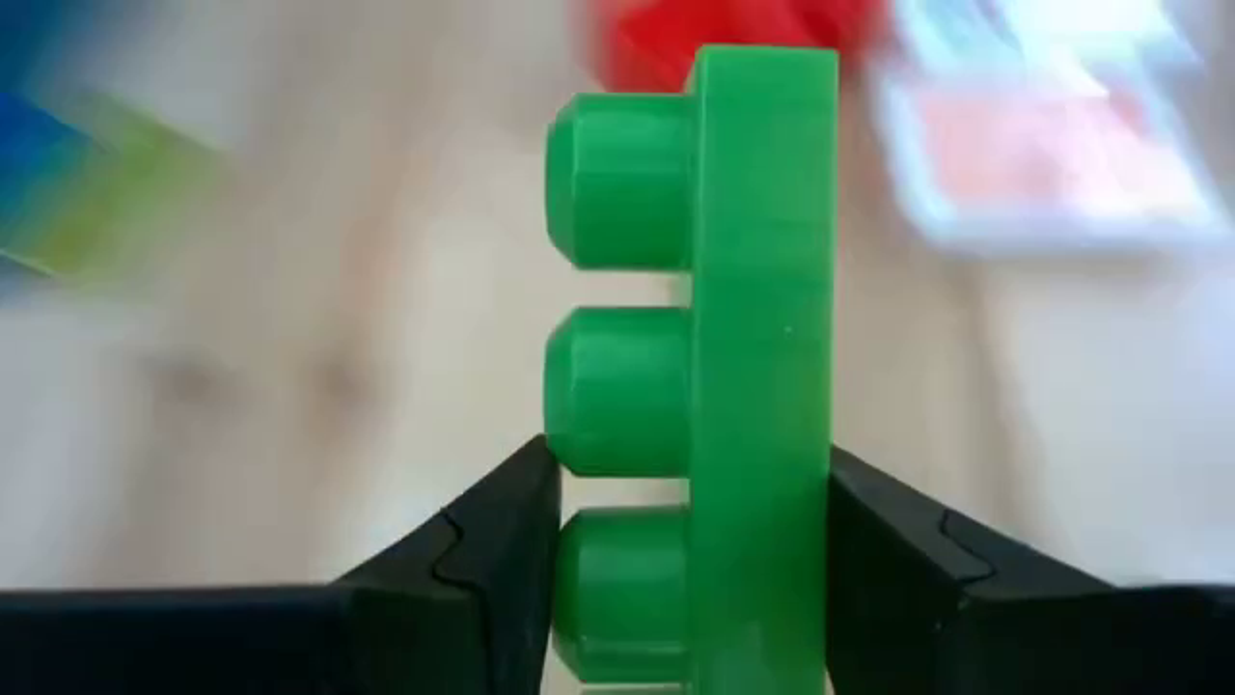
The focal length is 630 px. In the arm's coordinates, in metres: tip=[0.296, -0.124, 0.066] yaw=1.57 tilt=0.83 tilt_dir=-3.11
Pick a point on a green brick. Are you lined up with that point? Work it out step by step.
Green brick: pixel (714, 348)
Going straight down, the gripper lands at: (679, 462)
Offset right in the picture ~ 0.004 m
Offset up in the picture ~ 0.005 m
Picture right, in the arm's axes = (cos(yaw), sin(yaw)) = (cos(1.57), sin(1.57)) = (0.001, 1.000)
Picture up, in the arm's axes = (-sin(yaw), cos(yaw)) = (-1.000, 0.001)
Move = offset right * picture right + offset up * picture up = 0.004 * (0.001, 1.000) + 0.005 * (-1.000, 0.001) = (-0.005, 0.004) m
New position = tip + move = (0.296, -0.124) + (-0.005, 0.004) = (0.291, -0.120) m
Length of the move = sqrt((-0.005)**2 + 0.004**2) = 0.006 m
Lined up (within 0.02 m)? 0.006 < 0.02, so yes
